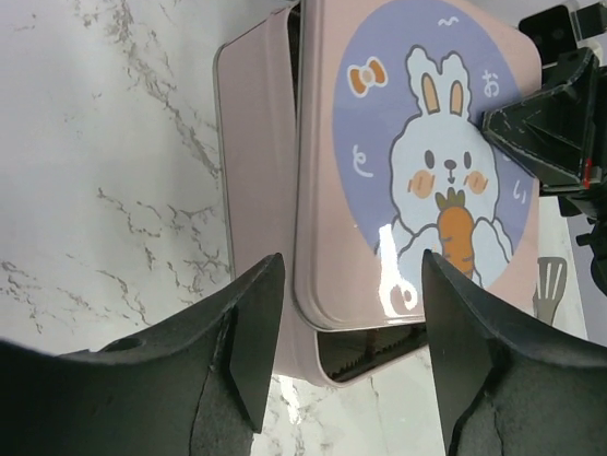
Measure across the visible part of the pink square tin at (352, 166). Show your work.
Real size: about 17.0 cm
Endpoints: (224, 166), (515, 166)
Apparent size = 515 - 224 = 291 px
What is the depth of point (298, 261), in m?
0.172
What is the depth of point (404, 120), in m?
0.204
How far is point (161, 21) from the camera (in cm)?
20.5
